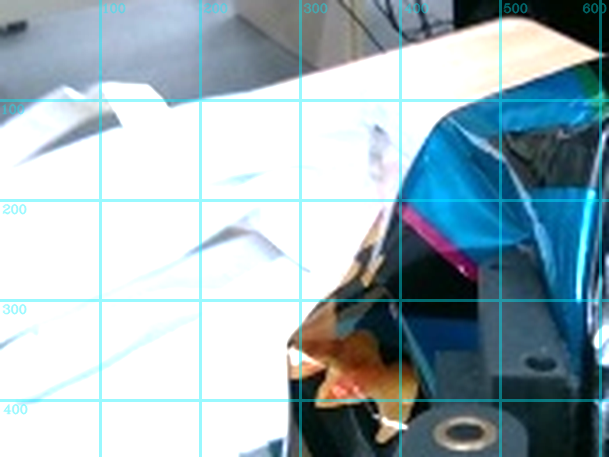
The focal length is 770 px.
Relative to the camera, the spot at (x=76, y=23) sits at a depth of 2327mm.
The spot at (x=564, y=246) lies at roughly 89mm from the camera.
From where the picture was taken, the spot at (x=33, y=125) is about 551mm away.
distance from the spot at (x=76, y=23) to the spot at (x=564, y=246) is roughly 2396mm
